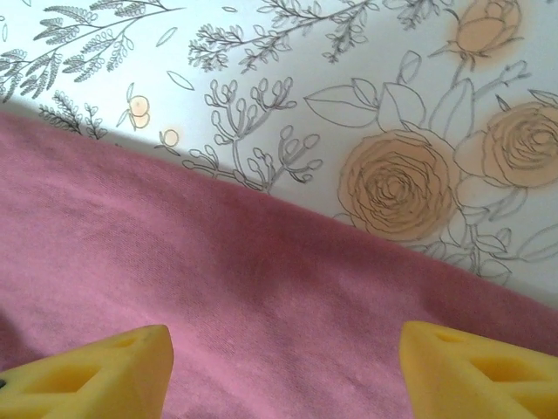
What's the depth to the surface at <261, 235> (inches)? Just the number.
5.0
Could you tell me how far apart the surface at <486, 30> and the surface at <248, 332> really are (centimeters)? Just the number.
12.9
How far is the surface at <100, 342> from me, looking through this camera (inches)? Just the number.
3.1
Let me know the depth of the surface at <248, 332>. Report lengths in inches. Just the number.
5.1
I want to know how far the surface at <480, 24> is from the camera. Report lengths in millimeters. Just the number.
105
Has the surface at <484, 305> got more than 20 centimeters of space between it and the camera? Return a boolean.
False
